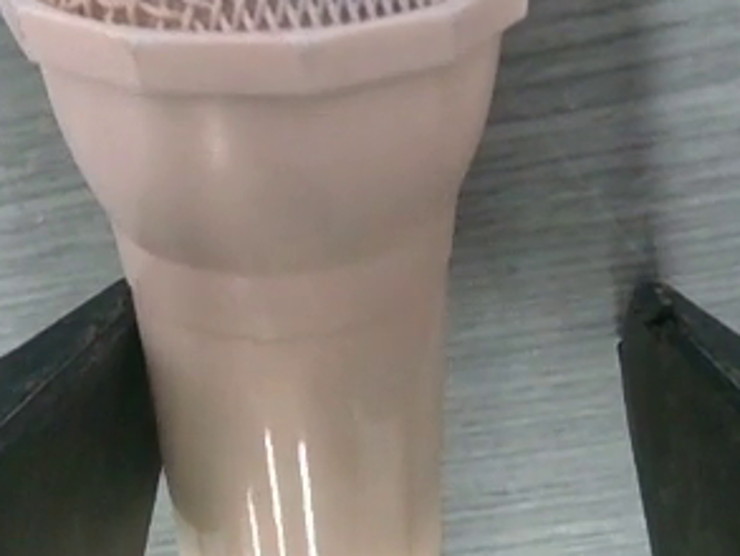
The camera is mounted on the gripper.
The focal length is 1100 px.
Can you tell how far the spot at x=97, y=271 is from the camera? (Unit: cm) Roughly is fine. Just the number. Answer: 15
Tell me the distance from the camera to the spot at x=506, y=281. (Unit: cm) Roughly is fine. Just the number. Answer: 15
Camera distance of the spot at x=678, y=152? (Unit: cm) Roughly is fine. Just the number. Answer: 14
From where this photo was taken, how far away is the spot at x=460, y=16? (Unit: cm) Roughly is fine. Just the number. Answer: 9
